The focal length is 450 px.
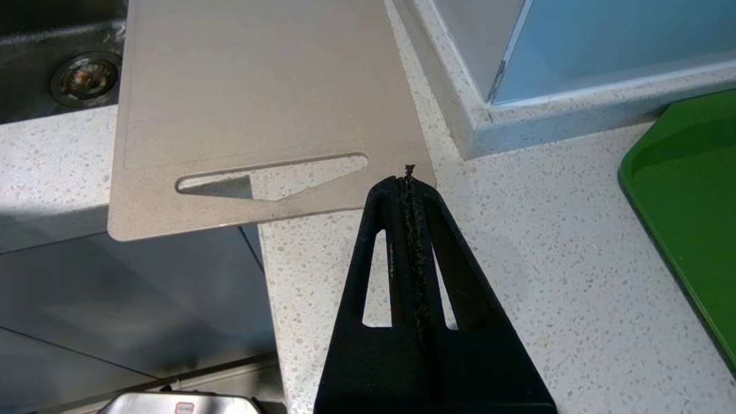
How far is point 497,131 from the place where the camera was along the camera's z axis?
0.304 m

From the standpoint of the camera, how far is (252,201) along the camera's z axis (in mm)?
309

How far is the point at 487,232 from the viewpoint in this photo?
29.8 centimetres

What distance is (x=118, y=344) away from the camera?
616mm

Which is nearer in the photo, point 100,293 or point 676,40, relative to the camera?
point 676,40

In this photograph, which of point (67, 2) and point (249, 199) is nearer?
point (249, 199)

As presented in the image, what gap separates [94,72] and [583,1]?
26.95 inches

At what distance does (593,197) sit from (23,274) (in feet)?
1.542

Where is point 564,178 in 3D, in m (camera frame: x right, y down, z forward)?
(0.140, -0.021, 0.319)

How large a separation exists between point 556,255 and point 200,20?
366 millimetres

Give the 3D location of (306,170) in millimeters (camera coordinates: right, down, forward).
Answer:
(-45, -27, 324)

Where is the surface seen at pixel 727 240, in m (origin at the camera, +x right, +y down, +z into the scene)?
(0.243, 0.022, 0.302)

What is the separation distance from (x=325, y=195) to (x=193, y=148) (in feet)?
0.367

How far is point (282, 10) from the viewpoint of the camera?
16.24 inches

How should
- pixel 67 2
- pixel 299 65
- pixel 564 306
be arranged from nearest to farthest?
pixel 564 306 < pixel 299 65 < pixel 67 2

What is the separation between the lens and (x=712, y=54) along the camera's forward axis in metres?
0.313

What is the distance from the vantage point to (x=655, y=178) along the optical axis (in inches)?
12.72

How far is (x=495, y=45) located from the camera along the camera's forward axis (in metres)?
0.267

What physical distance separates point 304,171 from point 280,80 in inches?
3.74

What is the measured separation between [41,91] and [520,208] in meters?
0.698

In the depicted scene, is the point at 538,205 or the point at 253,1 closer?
the point at 538,205

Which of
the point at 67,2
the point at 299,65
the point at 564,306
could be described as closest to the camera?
the point at 564,306

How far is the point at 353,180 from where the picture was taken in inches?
12.51
